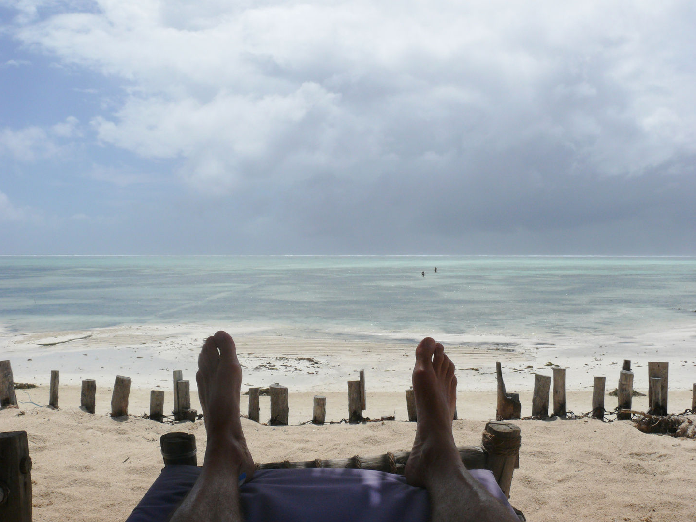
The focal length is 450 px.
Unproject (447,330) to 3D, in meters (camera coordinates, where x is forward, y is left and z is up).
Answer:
(13.15, -2.87, -2.03)

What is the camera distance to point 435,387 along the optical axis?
235 centimetres

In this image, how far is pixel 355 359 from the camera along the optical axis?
30.4ft

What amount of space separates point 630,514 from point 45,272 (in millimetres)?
64137

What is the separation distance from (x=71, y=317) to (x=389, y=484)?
17691mm

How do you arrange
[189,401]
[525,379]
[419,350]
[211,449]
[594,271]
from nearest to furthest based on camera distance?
[211,449] < [419,350] < [189,401] < [525,379] < [594,271]

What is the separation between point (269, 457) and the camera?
148 inches

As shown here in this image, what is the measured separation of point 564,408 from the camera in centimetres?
502

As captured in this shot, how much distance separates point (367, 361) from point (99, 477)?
6158 mm

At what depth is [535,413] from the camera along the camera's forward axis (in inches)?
193

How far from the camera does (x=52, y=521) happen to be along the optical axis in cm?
274

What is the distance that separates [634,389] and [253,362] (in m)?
6.42

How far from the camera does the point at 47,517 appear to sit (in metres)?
2.78

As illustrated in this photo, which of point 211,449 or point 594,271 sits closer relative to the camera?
point 211,449

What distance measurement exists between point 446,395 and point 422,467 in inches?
20.9

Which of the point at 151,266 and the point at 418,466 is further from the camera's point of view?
the point at 151,266

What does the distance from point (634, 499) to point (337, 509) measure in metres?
2.33

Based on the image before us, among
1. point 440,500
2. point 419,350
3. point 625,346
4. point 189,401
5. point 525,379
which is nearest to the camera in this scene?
point 440,500

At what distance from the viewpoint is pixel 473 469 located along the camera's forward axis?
221cm

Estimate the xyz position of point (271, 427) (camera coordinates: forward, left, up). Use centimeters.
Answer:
(456, 77, -167)

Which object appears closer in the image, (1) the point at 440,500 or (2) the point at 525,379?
(1) the point at 440,500

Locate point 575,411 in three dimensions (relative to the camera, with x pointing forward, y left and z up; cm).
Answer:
(558, -279, -185)

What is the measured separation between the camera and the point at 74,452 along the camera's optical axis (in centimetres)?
383
